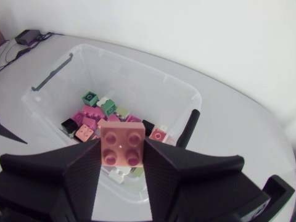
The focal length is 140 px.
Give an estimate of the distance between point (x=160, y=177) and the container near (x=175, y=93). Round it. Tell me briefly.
Looks like 18cm.

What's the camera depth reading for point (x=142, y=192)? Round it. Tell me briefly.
Looks like 14cm.

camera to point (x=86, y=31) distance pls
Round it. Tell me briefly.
Estimated at 55cm.

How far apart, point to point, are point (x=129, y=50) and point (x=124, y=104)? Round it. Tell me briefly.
30cm

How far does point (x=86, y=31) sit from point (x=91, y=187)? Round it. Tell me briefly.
69cm or so.

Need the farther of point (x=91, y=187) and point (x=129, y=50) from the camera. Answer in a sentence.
Point (x=129, y=50) is the farther one.

